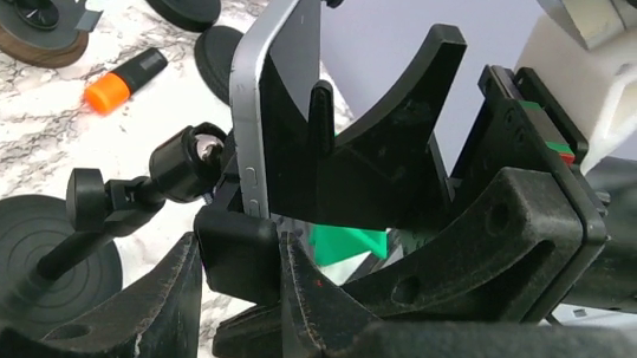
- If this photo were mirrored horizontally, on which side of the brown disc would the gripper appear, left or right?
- Left.
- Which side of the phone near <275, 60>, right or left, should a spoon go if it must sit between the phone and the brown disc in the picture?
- Left.
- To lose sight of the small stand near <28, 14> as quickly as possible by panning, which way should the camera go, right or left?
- Right.
